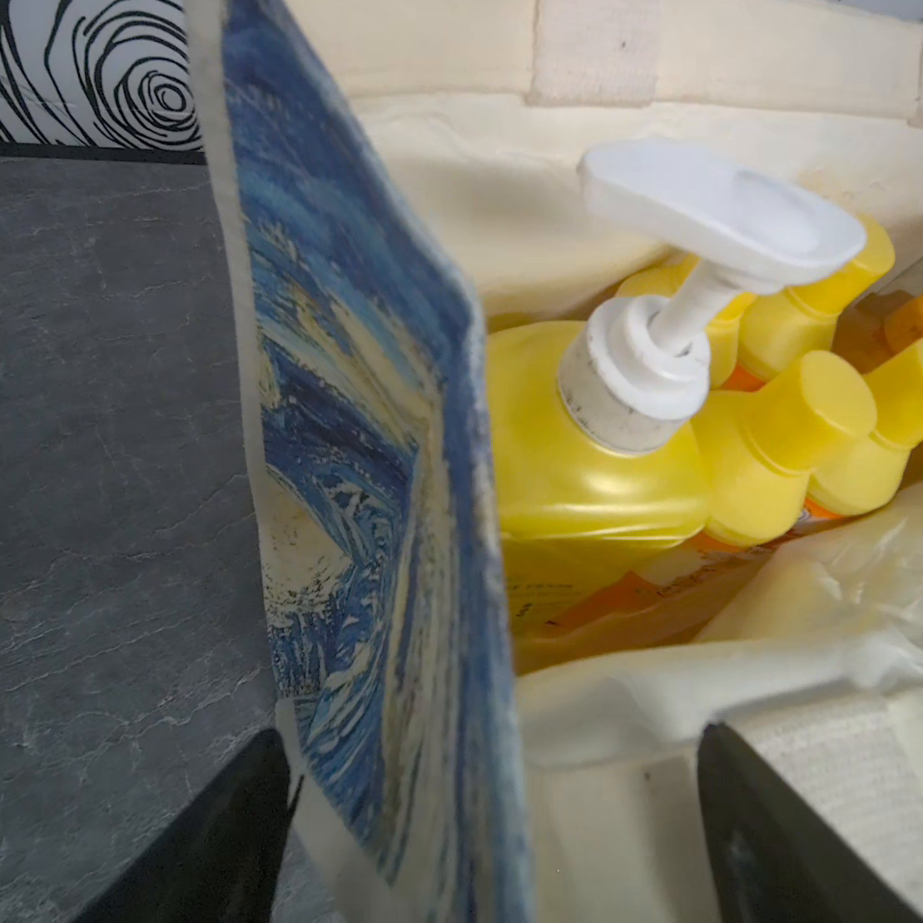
[request] How far off is the bag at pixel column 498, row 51 from the fingertips in each gripper direction? (in meters)
[reply] 0.002 right, then 0.105 up, then 0.116 forward
